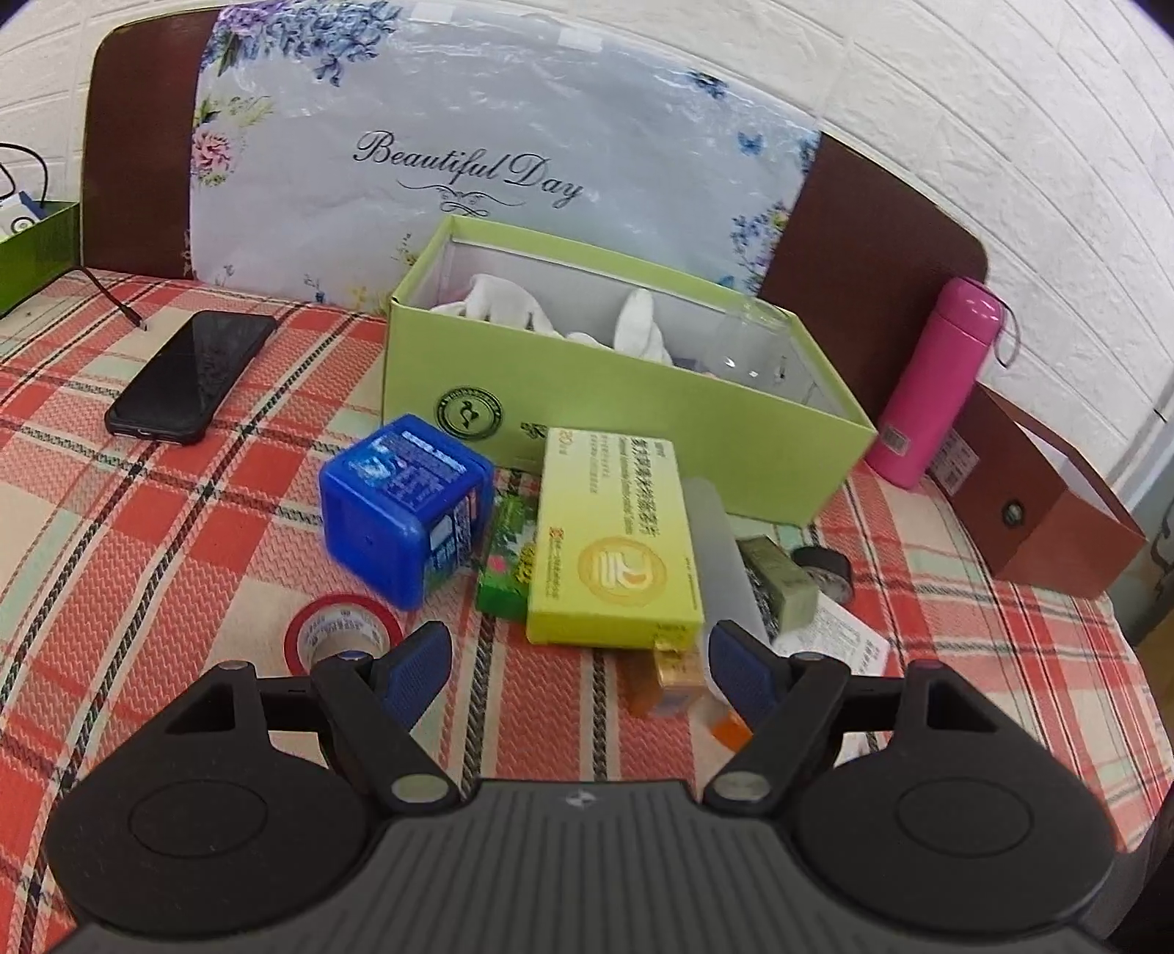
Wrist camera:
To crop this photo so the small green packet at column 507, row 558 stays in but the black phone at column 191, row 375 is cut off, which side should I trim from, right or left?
left
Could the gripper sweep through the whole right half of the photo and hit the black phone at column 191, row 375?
no
